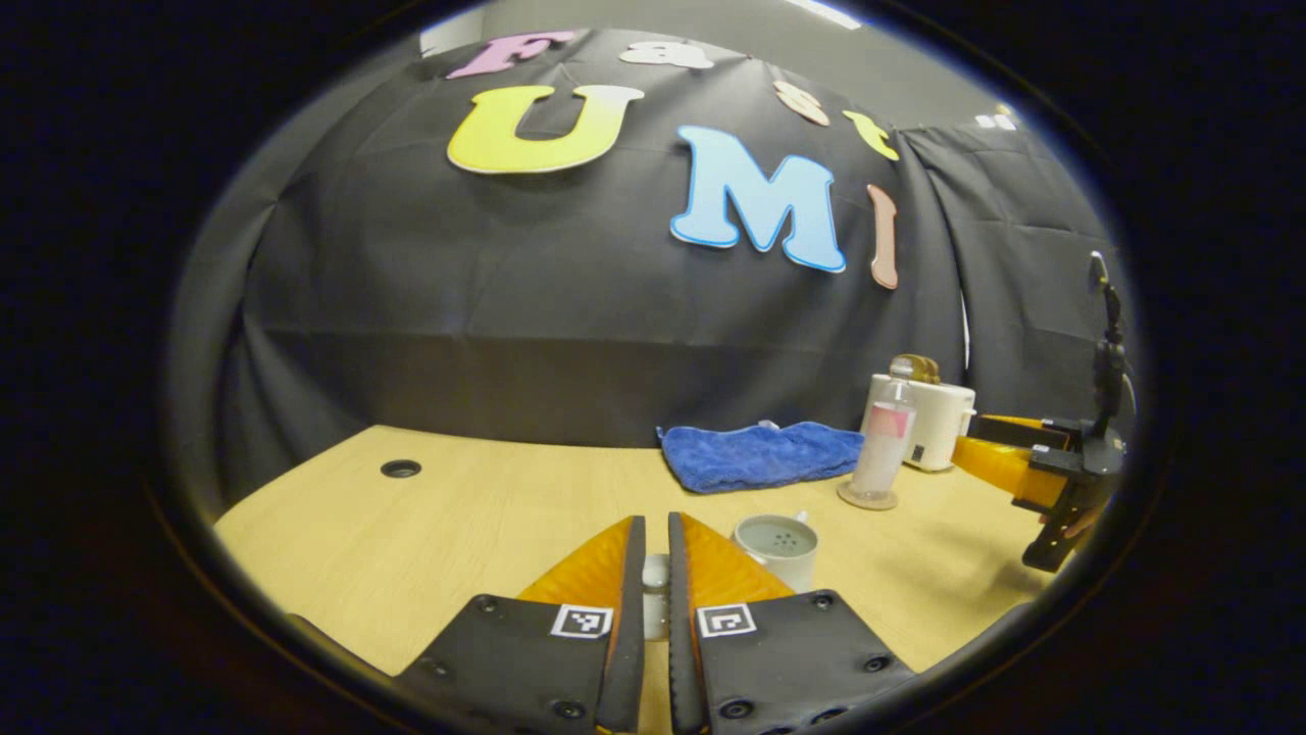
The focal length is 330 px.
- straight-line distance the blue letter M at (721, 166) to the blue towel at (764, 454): 23.5 inches
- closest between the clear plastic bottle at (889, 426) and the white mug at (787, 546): the white mug
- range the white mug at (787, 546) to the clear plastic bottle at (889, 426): 9.8 inches
